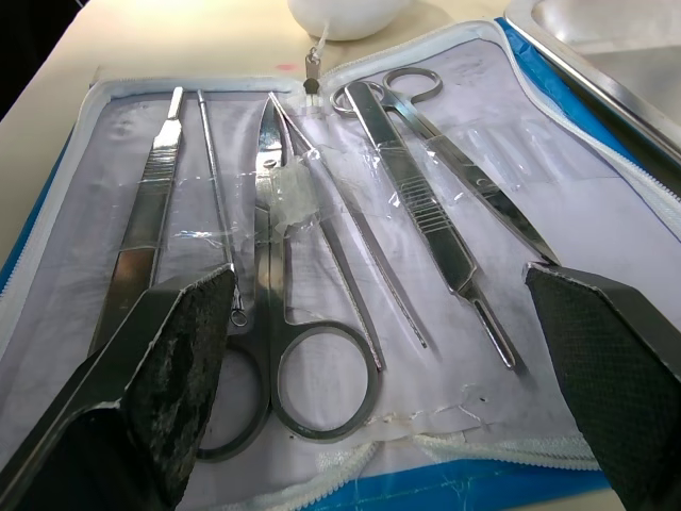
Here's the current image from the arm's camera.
[request] For this image, is the point at 487,71 less than 20 centimetres away from the camera?
[reply] yes
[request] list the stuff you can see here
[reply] scissors, scalpel-style handles, thin metal tools, zip case, metal tray, gripper jaws
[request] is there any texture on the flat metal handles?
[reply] yeah, they have a patch of raised ridges running across them.
[request] Of the point at 59,385 and the thin probe at 213,182, which sits deeper in the scene?
[reply] The thin probe at 213,182, it's more distant.
[request] Could you estimate how far the scalpel-type handle at 145,238 is from the camera? Report lengths in cm.
[reply] Its depth is about 11.2 centimetres.
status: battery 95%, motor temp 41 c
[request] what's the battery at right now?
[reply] 95%
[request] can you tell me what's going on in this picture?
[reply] a zip-up case is lying open on a pale table, with a set of metal dissection-style tools laid out inside. two dark gripper jaws reach in from the bottom left and right. there's a metal tray at the top right and something white and rounded at the top.
